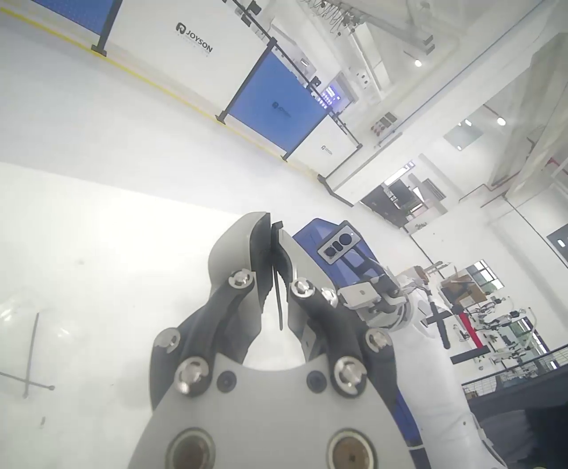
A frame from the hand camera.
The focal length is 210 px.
What depth would a depth sensor at the camera report for the surface at 474,268? Reply in plain English.
Answer:
Approximately 534 cm.
Camera-to-surface at 344,56 range? Reply in plain English.
Answer:
415 cm or so.
Along the viewing direction, how far away is the surface at 242,327? Reply in plain English.
Answer:
9 cm or so.
Estimate the true distance between the surface at 260,39 and the surface at 474,268. Reply in plain English.
Answer:
About 695 cm apart.
Check the photo: how much farther is the surface at 267,49 than the surface at 124,158? Reply in plain English.
Answer:
The surface at 267,49 sits 103 cm further back.
